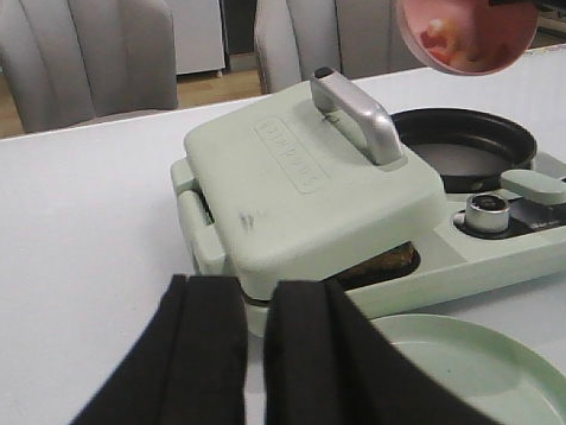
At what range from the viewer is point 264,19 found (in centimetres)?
131.7

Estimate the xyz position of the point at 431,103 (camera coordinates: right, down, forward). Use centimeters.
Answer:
(22.6, -16.6, 89.3)

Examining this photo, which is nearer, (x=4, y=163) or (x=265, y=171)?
(x=265, y=171)

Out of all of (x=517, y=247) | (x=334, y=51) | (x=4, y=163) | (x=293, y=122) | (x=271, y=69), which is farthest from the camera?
(x=334, y=51)

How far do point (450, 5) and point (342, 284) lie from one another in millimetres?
276

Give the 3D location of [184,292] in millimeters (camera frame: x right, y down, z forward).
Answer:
(-18, 15, 107)

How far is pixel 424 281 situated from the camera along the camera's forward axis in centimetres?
44.8

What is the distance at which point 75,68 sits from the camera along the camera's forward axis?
1.645 metres

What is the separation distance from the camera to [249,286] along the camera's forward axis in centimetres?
41.0

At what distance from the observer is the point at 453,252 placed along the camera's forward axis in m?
0.465

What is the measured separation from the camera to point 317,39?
56.20 inches

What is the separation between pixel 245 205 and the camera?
0.457 metres

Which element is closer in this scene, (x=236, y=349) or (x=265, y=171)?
(x=236, y=349)

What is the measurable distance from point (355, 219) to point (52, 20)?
1456 millimetres

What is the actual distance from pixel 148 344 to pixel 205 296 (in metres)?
0.019

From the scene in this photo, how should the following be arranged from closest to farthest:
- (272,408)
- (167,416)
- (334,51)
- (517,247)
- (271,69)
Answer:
(167,416), (272,408), (517,247), (271,69), (334,51)

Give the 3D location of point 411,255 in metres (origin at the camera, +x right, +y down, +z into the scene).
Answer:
(0.098, 0.033, 0.455)

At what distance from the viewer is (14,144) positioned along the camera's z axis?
0.839 meters

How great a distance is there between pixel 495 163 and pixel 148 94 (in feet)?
4.375

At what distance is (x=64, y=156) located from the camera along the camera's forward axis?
0.794m

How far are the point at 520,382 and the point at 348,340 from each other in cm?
37.4

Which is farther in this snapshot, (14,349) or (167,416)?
(14,349)

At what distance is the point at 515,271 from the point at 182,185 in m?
0.293
